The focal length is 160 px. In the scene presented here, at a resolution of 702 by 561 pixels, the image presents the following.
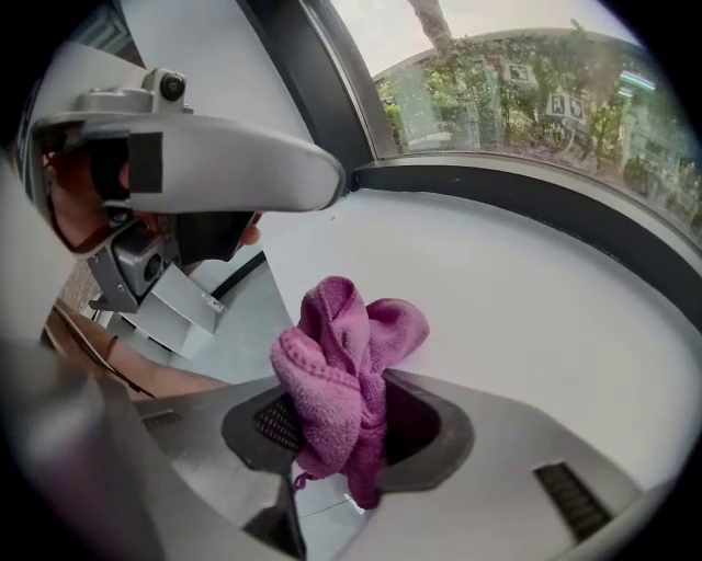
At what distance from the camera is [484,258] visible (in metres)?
0.136

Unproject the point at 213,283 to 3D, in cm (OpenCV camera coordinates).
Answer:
(-120.5, -1.5, 121.7)

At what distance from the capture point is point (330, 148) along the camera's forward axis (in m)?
0.310

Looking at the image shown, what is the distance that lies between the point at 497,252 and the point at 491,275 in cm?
3.3

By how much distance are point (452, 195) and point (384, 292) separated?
201 millimetres

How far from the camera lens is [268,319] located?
2.893ft

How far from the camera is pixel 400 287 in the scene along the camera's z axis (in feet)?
0.510

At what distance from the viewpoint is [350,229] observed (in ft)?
0.894

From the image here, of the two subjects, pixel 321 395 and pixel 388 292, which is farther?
pixel 388 292

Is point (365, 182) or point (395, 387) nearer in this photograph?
point (395, 387)

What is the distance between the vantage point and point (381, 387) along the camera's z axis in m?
0.080

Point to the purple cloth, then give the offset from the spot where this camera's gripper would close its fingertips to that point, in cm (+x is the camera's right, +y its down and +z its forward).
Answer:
(340, 367), offset (0.2, -1.2, -3.0)

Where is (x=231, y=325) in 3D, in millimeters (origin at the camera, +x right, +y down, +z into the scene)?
(-794, 276, 959)

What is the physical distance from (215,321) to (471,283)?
1.468 meters

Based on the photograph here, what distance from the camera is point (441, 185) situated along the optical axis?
21.9 centimetres

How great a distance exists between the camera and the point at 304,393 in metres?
0.064

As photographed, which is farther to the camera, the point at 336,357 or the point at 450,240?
the point at 450,240

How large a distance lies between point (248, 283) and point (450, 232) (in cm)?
142.9
